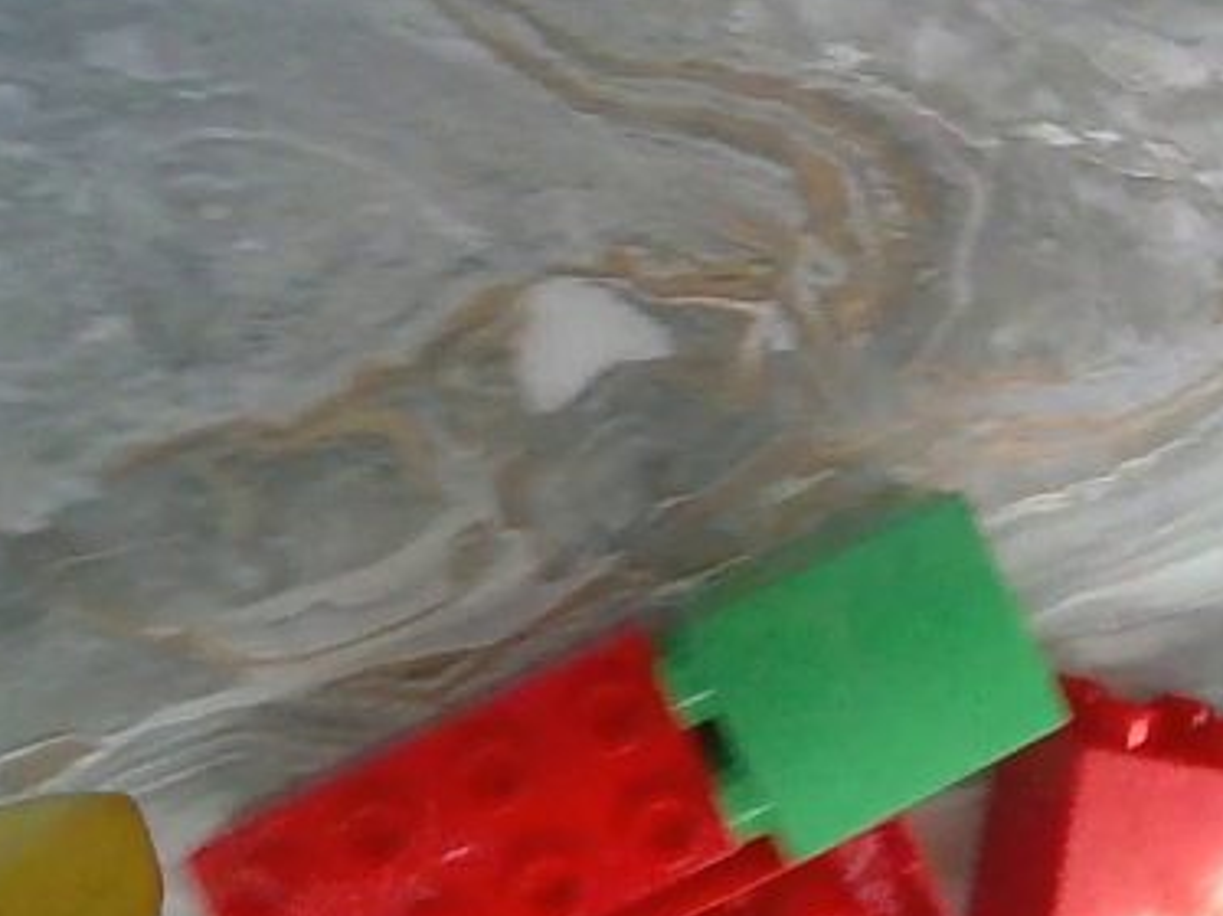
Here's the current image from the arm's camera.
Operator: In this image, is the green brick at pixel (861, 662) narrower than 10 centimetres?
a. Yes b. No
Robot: a
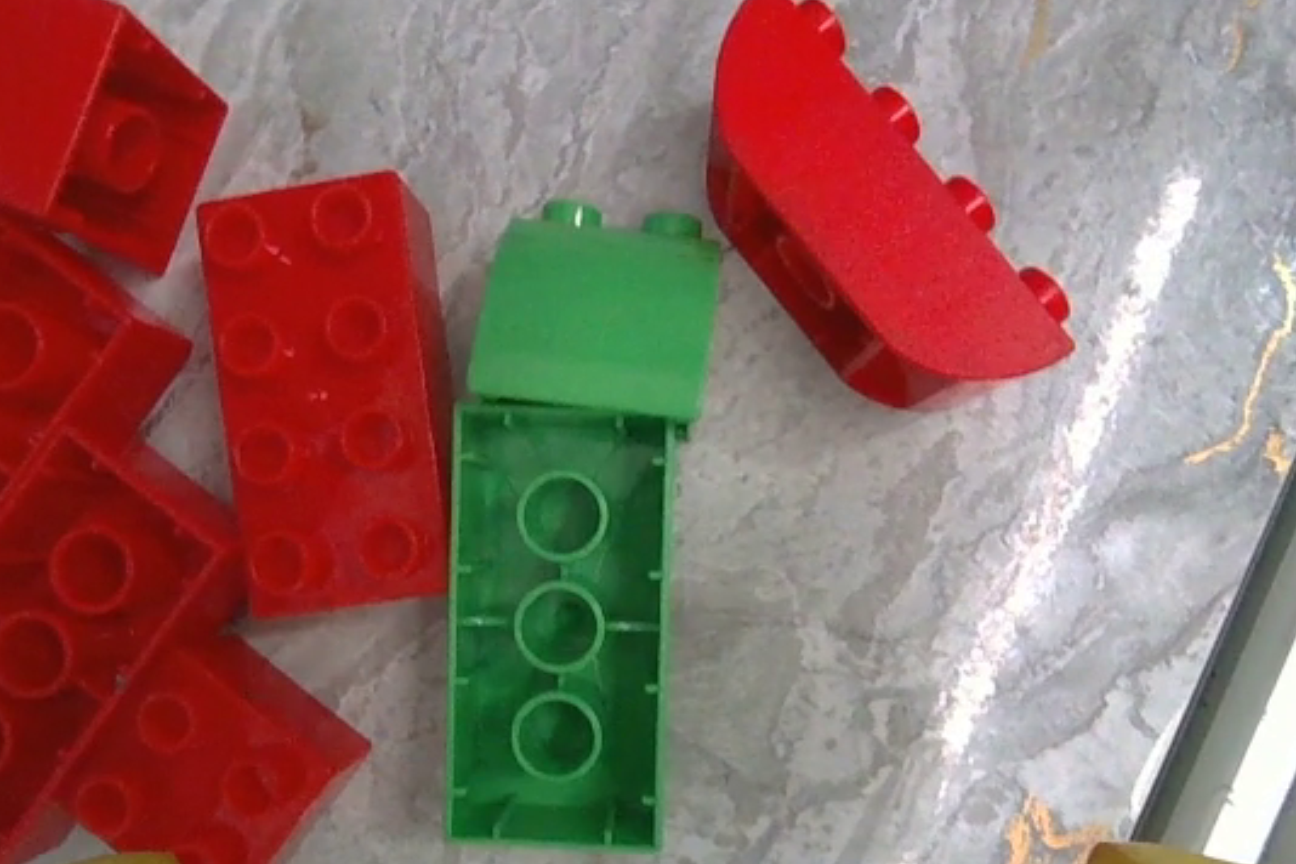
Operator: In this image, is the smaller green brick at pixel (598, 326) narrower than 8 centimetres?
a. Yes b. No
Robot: a
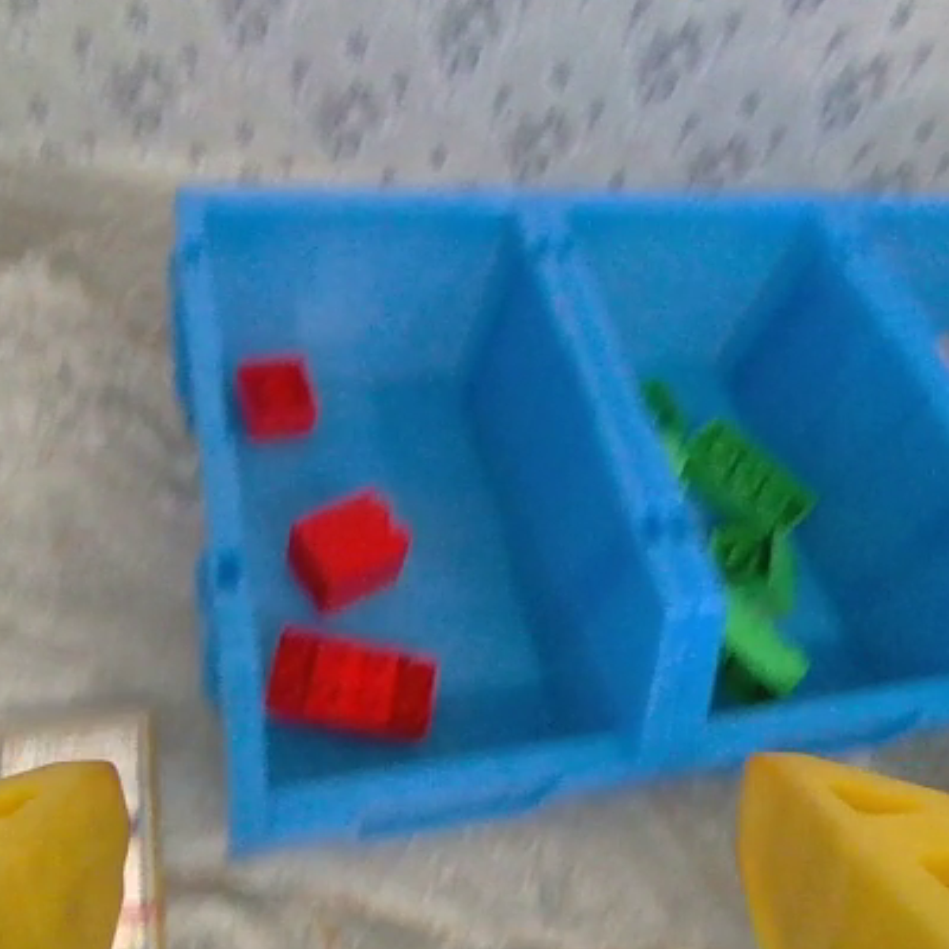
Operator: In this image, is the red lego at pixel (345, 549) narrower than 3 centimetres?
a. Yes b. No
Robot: b
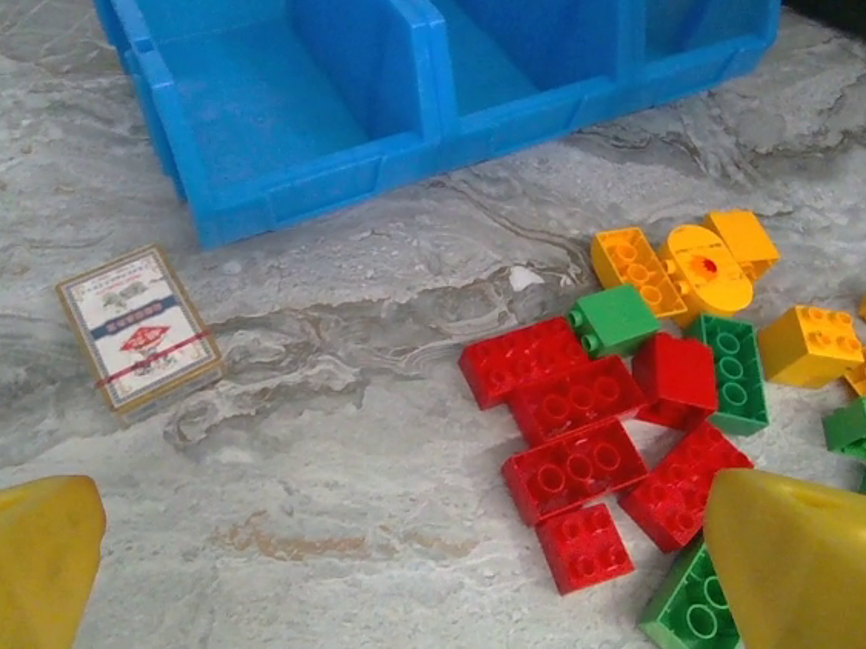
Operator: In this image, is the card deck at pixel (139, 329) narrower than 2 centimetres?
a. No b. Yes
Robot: a
